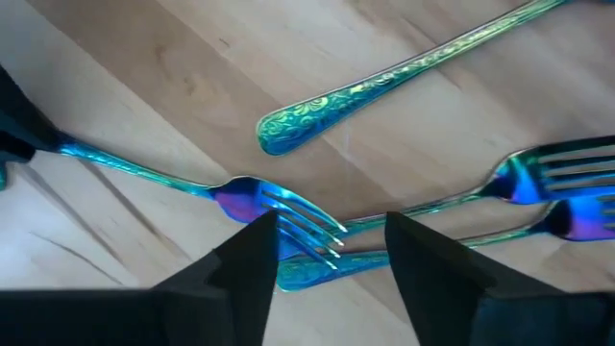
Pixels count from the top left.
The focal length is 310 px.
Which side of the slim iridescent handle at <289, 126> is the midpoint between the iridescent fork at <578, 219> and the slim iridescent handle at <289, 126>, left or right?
Right.

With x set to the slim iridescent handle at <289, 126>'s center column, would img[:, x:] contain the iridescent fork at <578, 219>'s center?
Yes.

